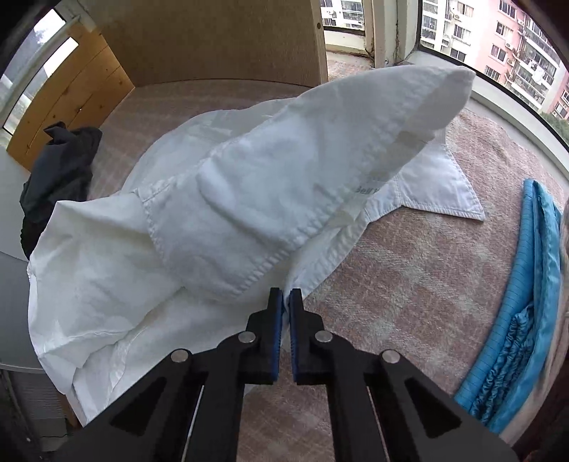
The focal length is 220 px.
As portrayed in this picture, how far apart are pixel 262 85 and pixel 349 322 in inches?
9.73

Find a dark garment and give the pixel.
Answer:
(57, 166)

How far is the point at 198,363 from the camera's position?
6.2 centimetres

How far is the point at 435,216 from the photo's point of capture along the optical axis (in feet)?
0.40

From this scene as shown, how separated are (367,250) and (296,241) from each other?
5.5 centimetres

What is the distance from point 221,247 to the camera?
9.8 cm

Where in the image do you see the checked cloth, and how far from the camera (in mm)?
(408, 284), 116 mm

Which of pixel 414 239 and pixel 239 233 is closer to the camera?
pixel 239 233

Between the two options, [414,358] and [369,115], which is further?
[414,358]

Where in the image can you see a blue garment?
[526, 302]

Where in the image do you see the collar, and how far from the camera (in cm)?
(444,198), 12.3 cm

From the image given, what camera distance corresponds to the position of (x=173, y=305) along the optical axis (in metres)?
0.14

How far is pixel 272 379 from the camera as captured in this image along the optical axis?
2.40 inches

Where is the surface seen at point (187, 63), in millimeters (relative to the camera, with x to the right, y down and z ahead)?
(-144, -257, 220)

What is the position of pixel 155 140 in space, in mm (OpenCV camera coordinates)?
(-168, -126, 226)

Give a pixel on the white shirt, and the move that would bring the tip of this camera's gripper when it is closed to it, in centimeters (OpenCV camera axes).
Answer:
[221,220], offset (-2.9, -4.4, -3.7)

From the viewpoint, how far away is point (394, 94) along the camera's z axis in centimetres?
7.2

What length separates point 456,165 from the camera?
126 mm

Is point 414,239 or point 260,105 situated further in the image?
point 260,105

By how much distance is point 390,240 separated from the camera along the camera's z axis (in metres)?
0.13

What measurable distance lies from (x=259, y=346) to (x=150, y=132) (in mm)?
312

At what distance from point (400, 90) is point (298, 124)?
0.165 feet
